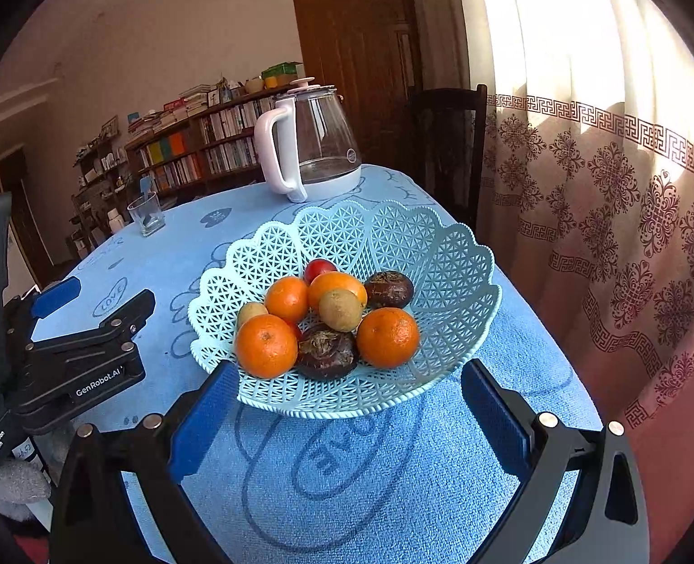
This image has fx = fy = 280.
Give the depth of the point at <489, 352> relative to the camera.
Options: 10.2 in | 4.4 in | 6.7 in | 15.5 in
6.7 in
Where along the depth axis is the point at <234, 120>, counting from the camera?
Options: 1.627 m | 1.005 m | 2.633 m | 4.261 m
1.627 m
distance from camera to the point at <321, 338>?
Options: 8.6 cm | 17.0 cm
17.0 cm
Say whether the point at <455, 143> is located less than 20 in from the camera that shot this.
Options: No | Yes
No
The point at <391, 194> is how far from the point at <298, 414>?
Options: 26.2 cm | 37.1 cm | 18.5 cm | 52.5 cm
37.1 cm
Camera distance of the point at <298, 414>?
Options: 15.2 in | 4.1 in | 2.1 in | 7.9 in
4.1 in
